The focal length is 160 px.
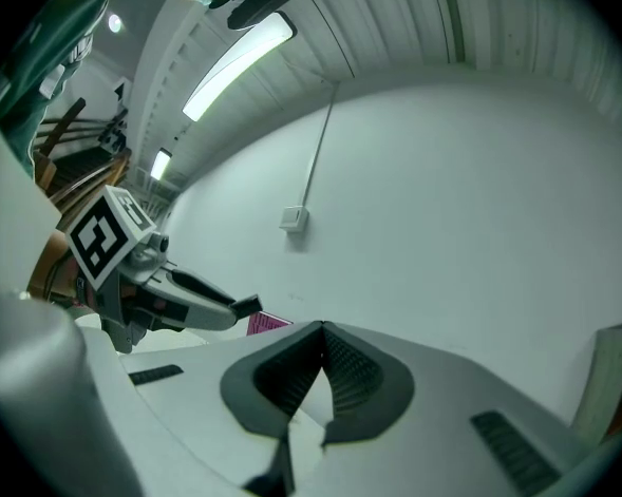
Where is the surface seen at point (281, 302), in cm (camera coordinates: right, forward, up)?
(-10.0, 51.8, -18.0)

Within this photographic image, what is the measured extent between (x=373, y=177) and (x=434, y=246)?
29.1 cm

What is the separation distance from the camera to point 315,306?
0.450 m

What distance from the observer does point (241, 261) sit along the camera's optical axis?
2.333 feet

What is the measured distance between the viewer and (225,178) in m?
1.243

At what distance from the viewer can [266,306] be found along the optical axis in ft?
1.794

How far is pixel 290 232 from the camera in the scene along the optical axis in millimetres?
594

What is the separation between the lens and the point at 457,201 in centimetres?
31.6

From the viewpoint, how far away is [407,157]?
0.430m

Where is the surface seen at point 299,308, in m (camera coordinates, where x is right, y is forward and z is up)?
(-0.037, 0.475, -0.185)

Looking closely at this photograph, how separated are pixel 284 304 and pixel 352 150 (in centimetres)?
63.2

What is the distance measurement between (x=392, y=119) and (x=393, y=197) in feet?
1.355

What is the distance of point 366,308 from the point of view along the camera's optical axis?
1.220ft

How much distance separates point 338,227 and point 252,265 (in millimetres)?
394

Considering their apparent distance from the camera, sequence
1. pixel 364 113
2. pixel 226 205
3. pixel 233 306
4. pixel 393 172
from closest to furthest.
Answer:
1. pixel 233 306
2. pixel 393 172
3. pixel 364 113
4. pixel 226 205

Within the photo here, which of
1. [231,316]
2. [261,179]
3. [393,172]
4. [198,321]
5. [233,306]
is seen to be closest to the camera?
[198,321]

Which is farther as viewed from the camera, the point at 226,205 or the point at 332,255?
the point at 226,205

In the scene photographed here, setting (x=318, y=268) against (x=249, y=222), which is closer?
(x=318, y=268)

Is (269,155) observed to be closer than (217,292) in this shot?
No

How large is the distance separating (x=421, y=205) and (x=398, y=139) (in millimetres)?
299

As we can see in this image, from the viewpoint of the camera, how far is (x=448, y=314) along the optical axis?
10.52 inches

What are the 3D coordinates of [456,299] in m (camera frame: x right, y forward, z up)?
(0.322, 0.266, -0.115)

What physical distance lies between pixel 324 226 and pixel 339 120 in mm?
610
